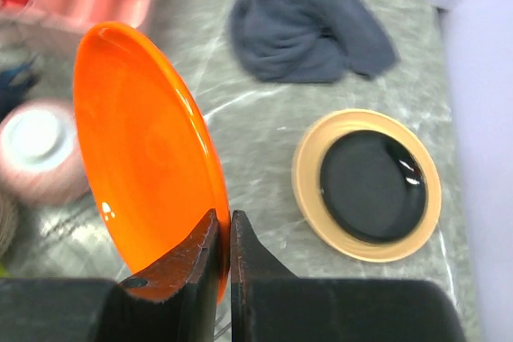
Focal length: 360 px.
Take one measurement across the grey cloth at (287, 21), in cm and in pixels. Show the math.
Actual size ≈ 22.7 cm
Opposite edges: (228, 21), (378, 21)
Size in the image = 378 - 228 = 150 px
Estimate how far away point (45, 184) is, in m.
0.351
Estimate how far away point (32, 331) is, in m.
0.031
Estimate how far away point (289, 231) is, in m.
0.442
